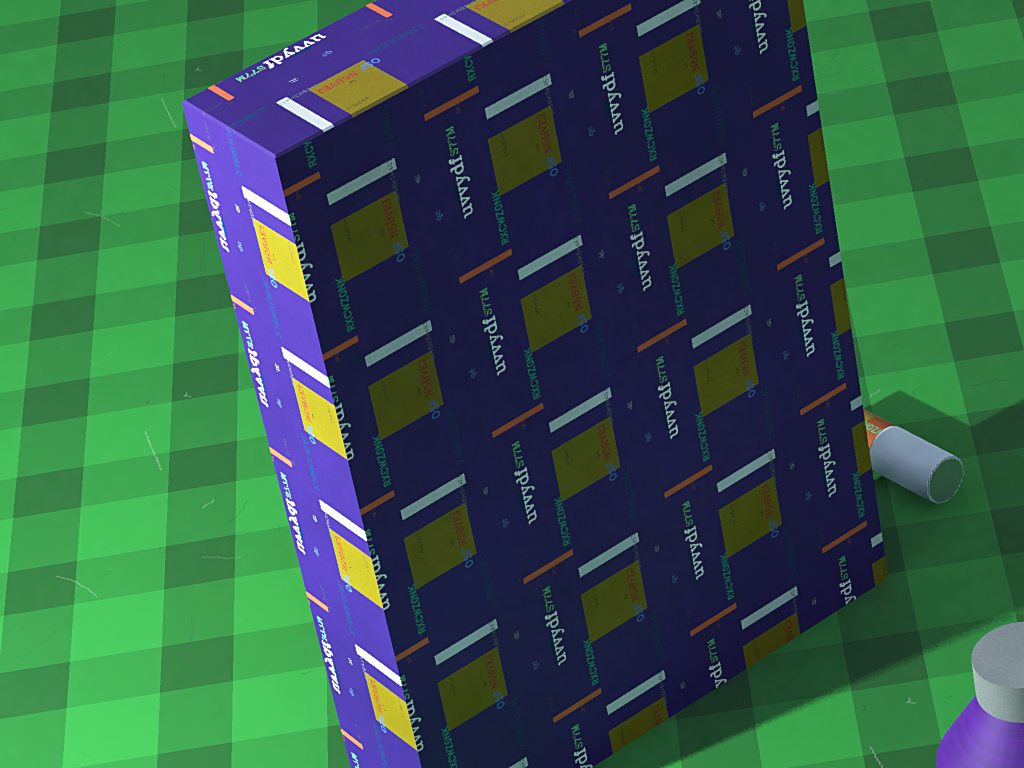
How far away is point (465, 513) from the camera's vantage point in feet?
4.13

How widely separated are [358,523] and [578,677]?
0.12m

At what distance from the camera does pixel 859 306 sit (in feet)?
5.03

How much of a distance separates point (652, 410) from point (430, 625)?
10.1 centimetres

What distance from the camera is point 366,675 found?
4.236ft

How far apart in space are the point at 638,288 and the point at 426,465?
9.0 centimetres

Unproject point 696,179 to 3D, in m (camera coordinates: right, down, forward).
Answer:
(0.058, -0.064, 1.264)

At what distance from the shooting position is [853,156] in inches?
63.81

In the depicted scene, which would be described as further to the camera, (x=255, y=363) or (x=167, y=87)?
(x=167, y=87)

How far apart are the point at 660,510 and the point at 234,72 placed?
20.19 inches

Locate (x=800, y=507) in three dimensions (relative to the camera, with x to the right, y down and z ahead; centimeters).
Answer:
(9.7, 4.2, 135.3)

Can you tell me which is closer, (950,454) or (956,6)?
(950,454)

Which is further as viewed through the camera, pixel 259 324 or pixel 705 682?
pixel 705 682

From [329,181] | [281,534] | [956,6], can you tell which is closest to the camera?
[329,181]

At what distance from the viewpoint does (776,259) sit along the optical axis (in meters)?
1.30

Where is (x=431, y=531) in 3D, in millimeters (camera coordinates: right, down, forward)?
(-25, 46, 1253)

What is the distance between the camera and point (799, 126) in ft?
4.21

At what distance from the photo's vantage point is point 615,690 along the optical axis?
1.33m

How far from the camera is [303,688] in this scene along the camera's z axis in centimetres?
140.1

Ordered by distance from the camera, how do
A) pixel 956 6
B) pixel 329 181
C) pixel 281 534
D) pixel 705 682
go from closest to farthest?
1. pixel 329 181
2. pixel 705 682
3. pixel 281 534
4. pixel 956 6

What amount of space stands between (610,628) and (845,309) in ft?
0.43

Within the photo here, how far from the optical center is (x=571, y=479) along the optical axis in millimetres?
1281

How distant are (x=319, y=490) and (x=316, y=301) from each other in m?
0.08
